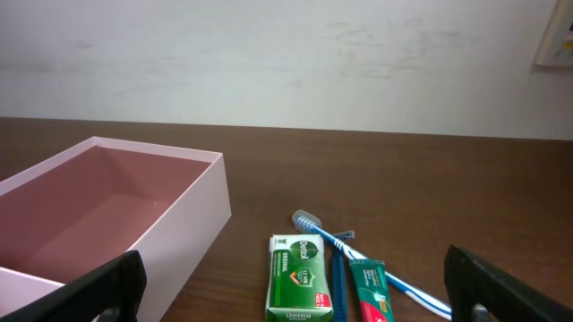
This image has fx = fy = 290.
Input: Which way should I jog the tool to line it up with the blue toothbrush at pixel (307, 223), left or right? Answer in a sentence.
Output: To center on the blue toothbrush at pixel (307, 223), the arm must translate right.
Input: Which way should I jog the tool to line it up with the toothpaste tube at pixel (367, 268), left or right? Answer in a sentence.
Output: To center on the toothpaste tube at pixel (367, 268), the arm must translate right.
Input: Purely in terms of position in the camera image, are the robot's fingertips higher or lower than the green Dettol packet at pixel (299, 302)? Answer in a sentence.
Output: In the camera image, the robot's fingertips appear higher than the green Dettol packet at pixel (299, 302).
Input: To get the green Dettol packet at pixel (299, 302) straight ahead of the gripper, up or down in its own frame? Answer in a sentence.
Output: In the end effector's frame, the vertical direction toward the green Dettol packet at pixel (299, 302) is down.
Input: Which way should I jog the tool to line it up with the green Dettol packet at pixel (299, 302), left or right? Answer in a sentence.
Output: To center on the green Dettol packet at pixel (299, 302), the arm must translate right.
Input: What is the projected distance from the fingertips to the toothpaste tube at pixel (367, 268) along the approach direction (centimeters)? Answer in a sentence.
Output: Moving straight along its axis, the tool tip reaches the level of the toothpaste tube at pixel (367, 268) after 14.0 cm.
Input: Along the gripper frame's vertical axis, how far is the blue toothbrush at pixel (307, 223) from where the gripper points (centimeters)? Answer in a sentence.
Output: In the gripper's frame, the vertical correction needed to align with the blue toothbrush at pixel (307, 223) is 13.4 cm down.
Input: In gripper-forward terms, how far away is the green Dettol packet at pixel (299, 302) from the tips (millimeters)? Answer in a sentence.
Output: In the pointing direction, the distance still to close between the jaws and the green Dettol packet at pixel (299, 302) is 95 mm.
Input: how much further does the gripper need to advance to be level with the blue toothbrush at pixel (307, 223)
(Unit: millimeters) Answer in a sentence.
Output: Along the tool axis, the blue toothbrush at pixel (307, 223) sits beyond the tool tip by 202 mm.
